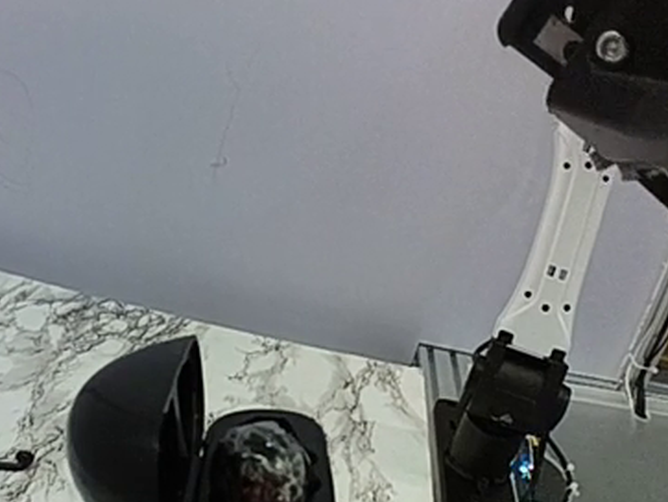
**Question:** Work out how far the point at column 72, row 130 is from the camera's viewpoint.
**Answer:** 0.689 meters

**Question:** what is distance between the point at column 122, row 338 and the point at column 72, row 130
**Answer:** 0.260 meters

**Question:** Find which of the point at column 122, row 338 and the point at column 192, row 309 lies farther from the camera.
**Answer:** the point at column 192, row 309

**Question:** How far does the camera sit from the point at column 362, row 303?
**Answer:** 0.750 meters

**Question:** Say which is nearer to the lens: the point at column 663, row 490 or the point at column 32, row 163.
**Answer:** the point at column 663, row 490

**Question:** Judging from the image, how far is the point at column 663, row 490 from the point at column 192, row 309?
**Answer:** 0.596 meters

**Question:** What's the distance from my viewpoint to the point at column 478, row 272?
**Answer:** 0.727 meters

